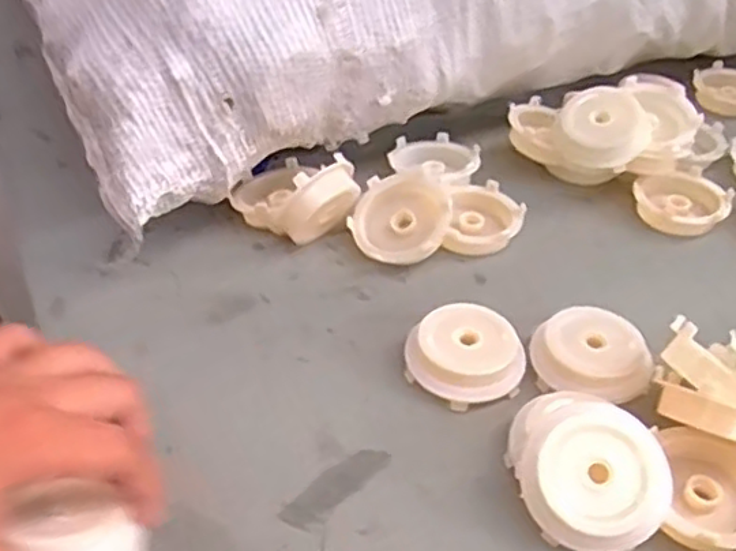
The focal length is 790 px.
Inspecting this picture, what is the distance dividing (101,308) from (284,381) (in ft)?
0.38

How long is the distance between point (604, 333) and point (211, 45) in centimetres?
24.4

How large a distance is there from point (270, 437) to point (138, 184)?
0.479ft

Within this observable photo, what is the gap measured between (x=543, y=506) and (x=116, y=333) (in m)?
0.23

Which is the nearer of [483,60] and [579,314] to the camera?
[579,314]

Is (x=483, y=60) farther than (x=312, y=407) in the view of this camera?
Yes

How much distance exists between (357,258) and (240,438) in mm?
141

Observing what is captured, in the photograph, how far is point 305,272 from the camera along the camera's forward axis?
45.2cm

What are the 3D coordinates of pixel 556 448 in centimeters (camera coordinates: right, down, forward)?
(7.7, 7.0, 32.0)

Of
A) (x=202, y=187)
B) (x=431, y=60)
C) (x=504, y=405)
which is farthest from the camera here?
(x=431, y=60)

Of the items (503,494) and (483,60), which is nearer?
(503,494)

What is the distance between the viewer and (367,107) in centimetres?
47.4

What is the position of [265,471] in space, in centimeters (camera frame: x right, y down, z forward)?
(-4.5, 8.6, 34.5)

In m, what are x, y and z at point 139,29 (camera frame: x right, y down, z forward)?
(-0.115, -0.124, 0.397)

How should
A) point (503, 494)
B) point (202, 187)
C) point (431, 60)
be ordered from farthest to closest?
point (431, 60)
point (202, 187)
point (503, 494)

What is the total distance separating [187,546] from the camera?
317 mm

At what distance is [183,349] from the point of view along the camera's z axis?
1.316 ft

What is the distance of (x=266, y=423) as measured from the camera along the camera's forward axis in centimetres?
36.5

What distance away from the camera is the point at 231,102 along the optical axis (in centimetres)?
41.8

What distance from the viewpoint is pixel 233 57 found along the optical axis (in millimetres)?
404

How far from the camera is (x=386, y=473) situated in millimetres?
348

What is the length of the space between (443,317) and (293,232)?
0.11 metres

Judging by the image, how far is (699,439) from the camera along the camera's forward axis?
0.35 meters
